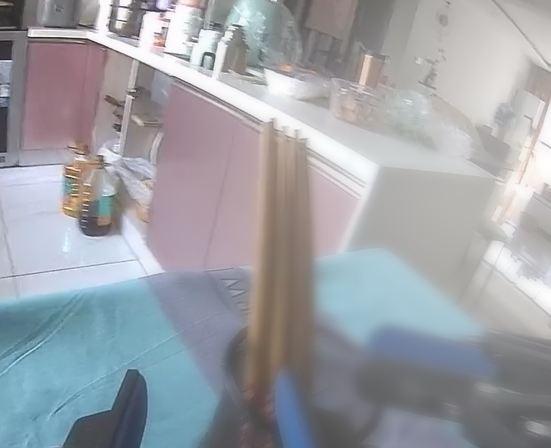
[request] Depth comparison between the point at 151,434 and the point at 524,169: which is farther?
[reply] The point at 524,169 sits farther back.
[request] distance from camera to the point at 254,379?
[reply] Somewhere near 20.3 cm.
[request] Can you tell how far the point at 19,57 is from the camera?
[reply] Depth: 170.5 cm.
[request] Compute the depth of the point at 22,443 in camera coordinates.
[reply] Roughly 19.4 cm from the viewpoint.
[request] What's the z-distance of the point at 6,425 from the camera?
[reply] 19.9 cm.
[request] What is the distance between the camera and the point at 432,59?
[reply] 421.6 cm or so.
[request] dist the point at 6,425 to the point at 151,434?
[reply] Best guess: 9.5 cm.
